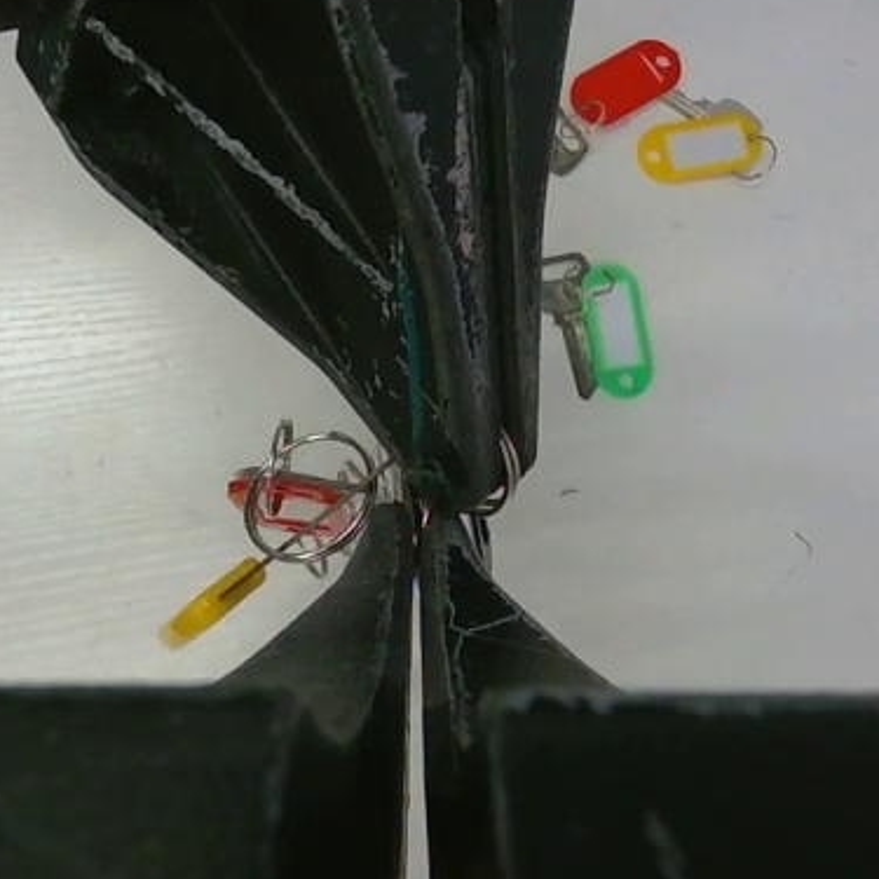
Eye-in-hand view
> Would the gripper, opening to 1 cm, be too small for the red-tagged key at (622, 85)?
yes
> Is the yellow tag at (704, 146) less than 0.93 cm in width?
no
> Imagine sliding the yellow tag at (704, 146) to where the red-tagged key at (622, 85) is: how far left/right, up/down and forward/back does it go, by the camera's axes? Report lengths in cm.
3.2 cm to the left, 2.1 cm up and 0.5 cm back
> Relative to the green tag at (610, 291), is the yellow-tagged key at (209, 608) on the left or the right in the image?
left
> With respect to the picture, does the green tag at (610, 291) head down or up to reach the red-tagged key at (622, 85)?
up
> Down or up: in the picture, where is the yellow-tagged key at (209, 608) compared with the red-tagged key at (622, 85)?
down
